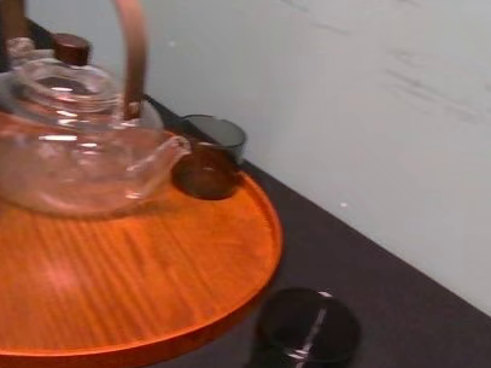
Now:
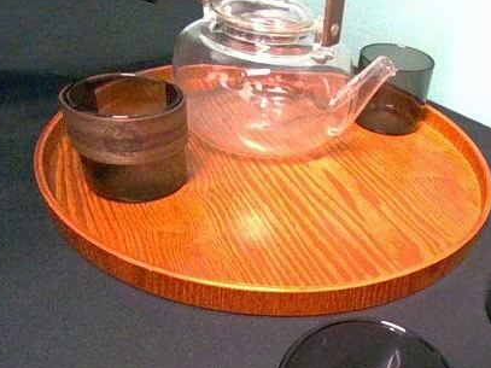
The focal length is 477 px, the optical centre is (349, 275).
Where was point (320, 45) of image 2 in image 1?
[120, 117]
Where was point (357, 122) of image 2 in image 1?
[172, 184]
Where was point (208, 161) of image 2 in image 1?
out of view
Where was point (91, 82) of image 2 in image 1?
out of view
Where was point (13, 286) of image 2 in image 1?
out of view
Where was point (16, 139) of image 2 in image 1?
out of view
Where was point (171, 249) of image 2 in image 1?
out of view
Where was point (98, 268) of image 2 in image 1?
out of view
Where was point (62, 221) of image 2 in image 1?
out of view
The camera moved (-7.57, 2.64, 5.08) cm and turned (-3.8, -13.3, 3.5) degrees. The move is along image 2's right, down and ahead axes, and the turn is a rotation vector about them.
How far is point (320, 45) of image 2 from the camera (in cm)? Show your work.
In image 1: (120, 117)
Lens distortion: small
Corrected for the turn = (120, 117) rotated by (3.8, 13.3, -3.5) degrees = (232, 106)
Disparity in x = 232 - 320 = -88 px
Pixels from centre = 232 - 349 = -117 px
Depth = (focal length × move right - pixels from centre × move ahead) / disparity = (477 × (-7.57) - (-117) × 5.08) / (-88) = (-3610.89 - (-594.36)) / (-88) = -3016.53 / (-88) = 34.3 cm
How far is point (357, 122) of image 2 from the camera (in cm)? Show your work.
In image 1: (172, 184)
Lens distortion: small
Corrected for the turn = (172, 184) rotated by (3.8, 13.3, -3.5) degrees = (283, 164)
Disparity in x = 283 - 357 = -74 px
Pixels from centre = 283 - 349 = -66 px
Depth = (focal length × move right - pixels from centre × move ahead) / disparity = (477 × (-7.57) - (-66) × 5.08) / (-74) = (-3610.89 - (-335.28)) / (-74) = -3275.61 / (-74) = 44.3 cm
